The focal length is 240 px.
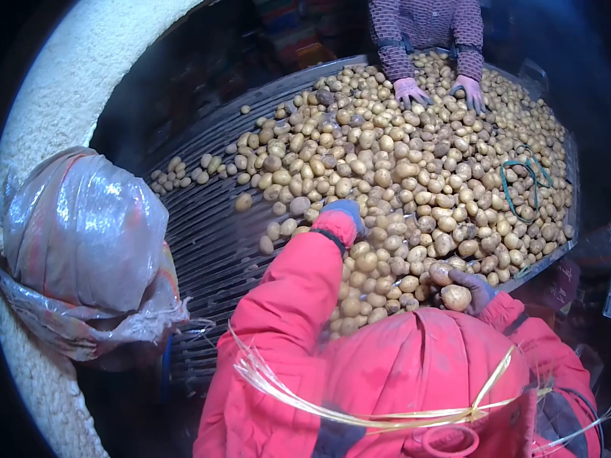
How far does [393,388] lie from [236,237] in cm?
61.5

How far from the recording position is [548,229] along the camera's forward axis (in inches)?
15.34

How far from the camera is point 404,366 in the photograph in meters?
0.18

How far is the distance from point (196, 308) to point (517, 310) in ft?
2.79

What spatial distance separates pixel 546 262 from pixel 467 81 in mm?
649

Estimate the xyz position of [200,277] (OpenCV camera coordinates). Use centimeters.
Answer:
(-34.8, 15.1, 70.2)

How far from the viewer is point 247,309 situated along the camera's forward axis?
300mm

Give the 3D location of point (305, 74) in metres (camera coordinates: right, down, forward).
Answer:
(-0.025, -0.627, 0.808)

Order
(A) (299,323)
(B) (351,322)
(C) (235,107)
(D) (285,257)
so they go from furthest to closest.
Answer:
1. (C) (235,107)
2. (B) (351,322)
3. (D) (285,257)
4. (A) (299,323)

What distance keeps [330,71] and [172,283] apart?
93.8cm

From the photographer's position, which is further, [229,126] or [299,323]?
[229,126]

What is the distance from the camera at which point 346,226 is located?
410 mm

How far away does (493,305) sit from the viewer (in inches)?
12.48

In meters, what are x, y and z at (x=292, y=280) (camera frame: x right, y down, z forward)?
(-0.020, 0.073, 0.334)

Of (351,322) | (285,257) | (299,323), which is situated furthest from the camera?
(351,322)

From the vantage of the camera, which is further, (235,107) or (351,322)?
(235,107)

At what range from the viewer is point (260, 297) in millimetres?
312

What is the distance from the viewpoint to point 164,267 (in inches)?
7.95

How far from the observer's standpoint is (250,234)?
26.82 inches

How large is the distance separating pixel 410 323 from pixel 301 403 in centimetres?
20.6

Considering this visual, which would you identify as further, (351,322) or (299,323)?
(351,322)

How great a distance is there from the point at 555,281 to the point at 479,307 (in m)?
0.95

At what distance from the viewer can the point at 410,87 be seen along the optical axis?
61.3cm
